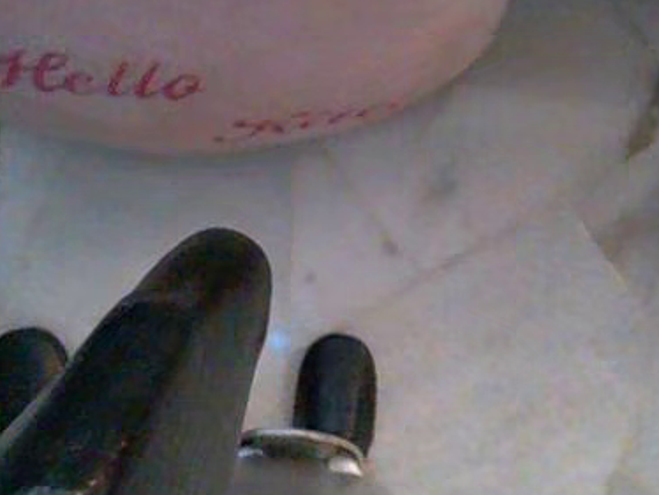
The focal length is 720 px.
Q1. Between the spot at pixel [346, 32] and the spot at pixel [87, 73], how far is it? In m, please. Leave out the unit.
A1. 0.160

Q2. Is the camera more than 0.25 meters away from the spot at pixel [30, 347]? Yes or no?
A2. yes

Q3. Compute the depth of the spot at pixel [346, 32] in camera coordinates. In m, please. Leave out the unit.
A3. 0.413

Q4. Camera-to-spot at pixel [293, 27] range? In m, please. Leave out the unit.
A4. 0.404

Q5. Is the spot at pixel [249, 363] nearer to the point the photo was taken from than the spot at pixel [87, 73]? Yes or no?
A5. yes

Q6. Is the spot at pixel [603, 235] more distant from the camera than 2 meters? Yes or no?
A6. no

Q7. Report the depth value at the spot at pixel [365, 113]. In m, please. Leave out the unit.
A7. 0.533

